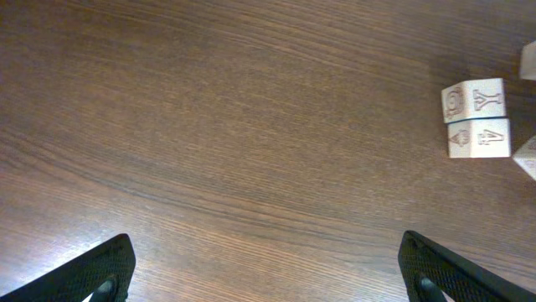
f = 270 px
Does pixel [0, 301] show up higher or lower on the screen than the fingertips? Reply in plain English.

Pixel [0, 301] is lower in the picture.

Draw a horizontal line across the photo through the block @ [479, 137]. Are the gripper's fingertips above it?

No.

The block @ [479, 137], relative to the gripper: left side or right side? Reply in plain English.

With the gripper as reference, the block @ [479, 137] sits to the right.

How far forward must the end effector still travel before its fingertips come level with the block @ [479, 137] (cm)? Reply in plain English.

Ignoring sideways offset, the block @ [479, 137] is ahead of the fingertips along the gripper's axis by 12.6 cm.

